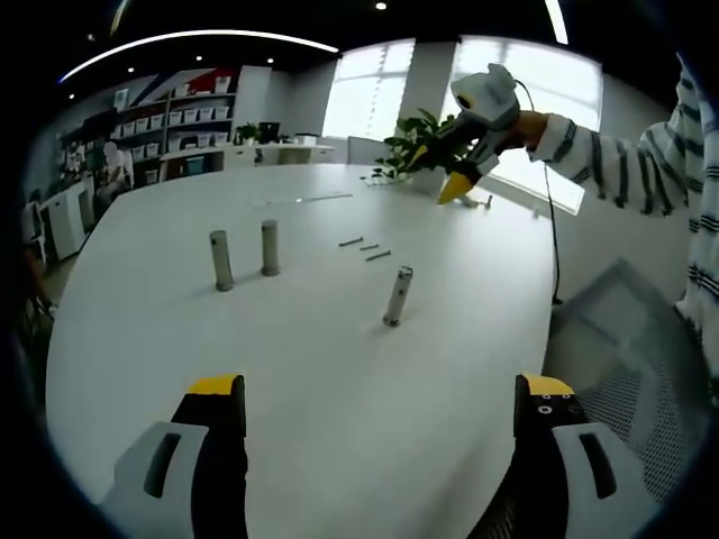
In this image, the depth of the point at (x=351, y=188) is roughly 739 millimeters.
The estimated depth of the point at (x=409, y=320) from the camera is 250 millimeters.
Of the two, the point at (x=233, y=216) and the point at (x=475, y=92), the one nearest the camera is the point at (x=475, y=92).
Depth-wise, of the point at (x=516, y=367) and the point at (x=209, y=121), the nearer is the point at (x=516, y=367).
Seen from the camera, the point at (x=422, y=143) lies at a depth of 838 millimeters.
The straight-line distance between the point at (x=209, y=121) and the point at (x=351, y=188) is 4715 millimeters.
